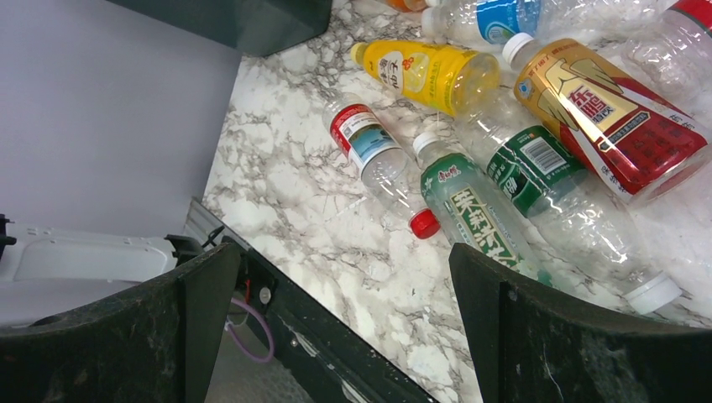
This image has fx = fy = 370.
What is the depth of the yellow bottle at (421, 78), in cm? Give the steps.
Actual size: about 5.9 cm
Opposite edges: (417, 100), (429, 44)
Size in pixels = sqrt((429 - 417)^2 + (100 - 44)^2) = 57 px
Distance = focal length * actual size / size in pixels = 370 * 5.9 / 57 = 38.3 cm
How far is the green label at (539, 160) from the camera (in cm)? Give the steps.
Actual size: about 6.0 cm
Opposite edges: (503, 192), (559, 143)
Size in pixels = sqrt((559 - 503)^2 + (192 - 143)^2) = 74 px
Distance = focal length * actual size / size in pixels = 370 * 6.0 / 74 = 30.0 cm
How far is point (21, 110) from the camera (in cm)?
60.9
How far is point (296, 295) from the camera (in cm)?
57.3
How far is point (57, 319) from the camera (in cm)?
7.5
